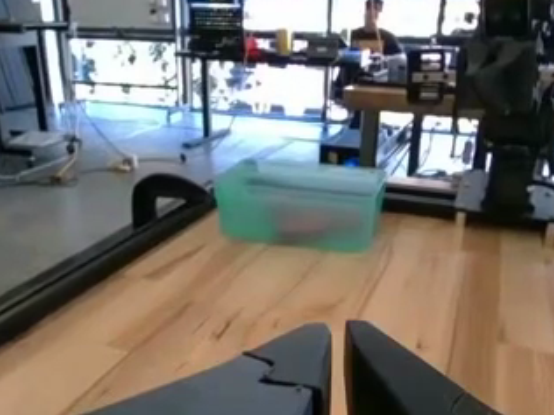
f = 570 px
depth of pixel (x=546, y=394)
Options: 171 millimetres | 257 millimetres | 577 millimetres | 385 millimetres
385 millimetres

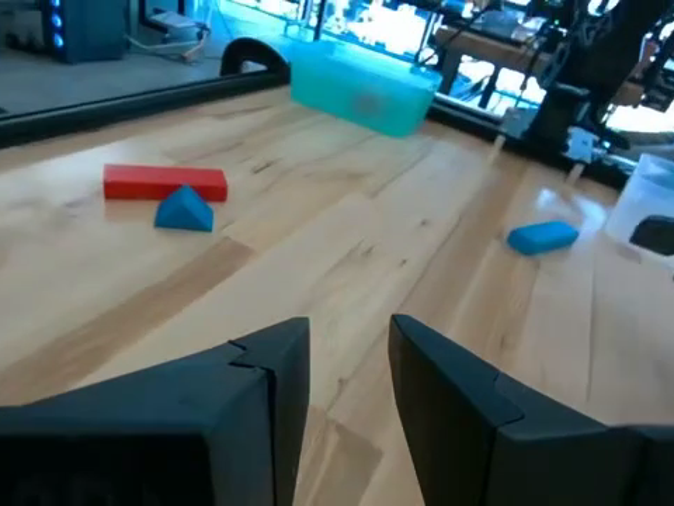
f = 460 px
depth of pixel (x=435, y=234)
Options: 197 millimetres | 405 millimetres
405 millimetres

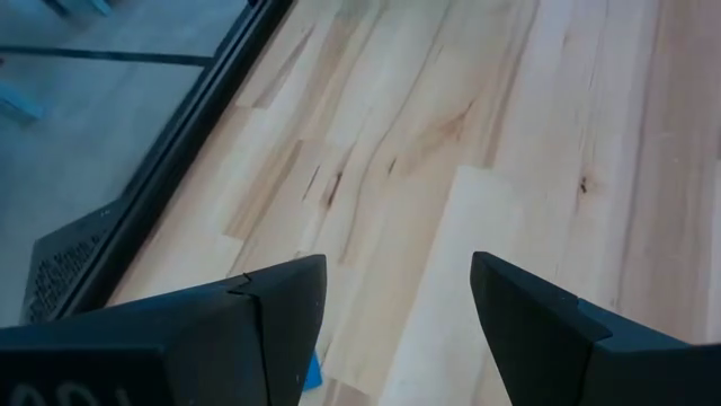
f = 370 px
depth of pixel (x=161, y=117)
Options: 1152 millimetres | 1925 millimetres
1925 millimetres

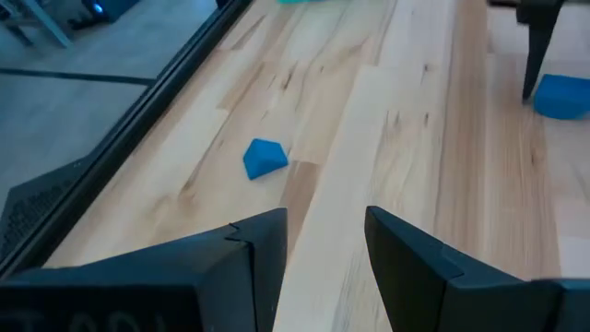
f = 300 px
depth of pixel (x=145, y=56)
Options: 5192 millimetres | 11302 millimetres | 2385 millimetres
2385 millimetres

